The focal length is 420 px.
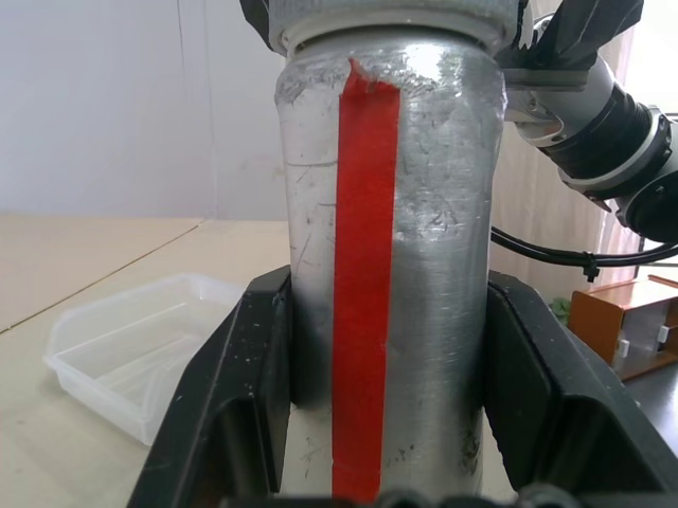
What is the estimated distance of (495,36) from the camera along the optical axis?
7.1 cm

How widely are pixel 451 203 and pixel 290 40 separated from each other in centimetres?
4.1

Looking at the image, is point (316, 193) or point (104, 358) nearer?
point (316, 193)

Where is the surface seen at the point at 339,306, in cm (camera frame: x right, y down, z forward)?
(0.0, 0.8, 7.2)

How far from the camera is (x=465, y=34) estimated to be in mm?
68

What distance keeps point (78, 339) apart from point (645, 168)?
13.63 inches

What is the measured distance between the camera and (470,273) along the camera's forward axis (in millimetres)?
73

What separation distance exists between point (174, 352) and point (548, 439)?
0.750 feet

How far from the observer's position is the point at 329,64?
0.067 m

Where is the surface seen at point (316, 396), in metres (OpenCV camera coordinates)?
(-0.004, 0.027, 0.081)

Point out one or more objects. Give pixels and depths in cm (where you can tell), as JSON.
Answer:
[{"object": "clear box", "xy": [137, 355]}, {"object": "jar", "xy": [386, 265], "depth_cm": 6.9}]

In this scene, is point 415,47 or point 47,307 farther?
point 47,307

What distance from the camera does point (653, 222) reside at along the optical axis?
26.5 cm

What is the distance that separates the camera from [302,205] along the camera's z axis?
0.247 feet

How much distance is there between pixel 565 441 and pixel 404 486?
3.2cm

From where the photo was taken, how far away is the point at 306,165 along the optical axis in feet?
0.239

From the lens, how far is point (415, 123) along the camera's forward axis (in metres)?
0.066
